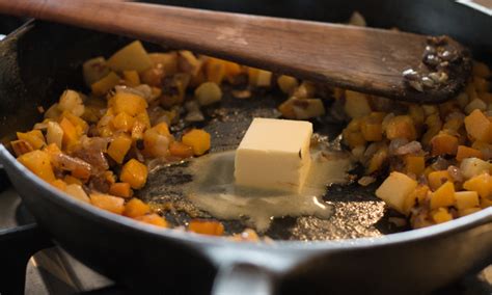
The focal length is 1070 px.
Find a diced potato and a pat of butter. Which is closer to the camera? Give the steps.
Diced potato: at (130, 58), depth ≈ 60.3 cm
Pat of butter: at (274, 155), depth ≈ 50.9 cm
Depths: 50.9 < 60.3
Closer: pat of butter
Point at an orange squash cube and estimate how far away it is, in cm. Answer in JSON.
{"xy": [38, 164], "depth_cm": 49.7}
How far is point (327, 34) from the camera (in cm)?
57.2
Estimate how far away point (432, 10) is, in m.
0.599
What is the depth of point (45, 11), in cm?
54.6
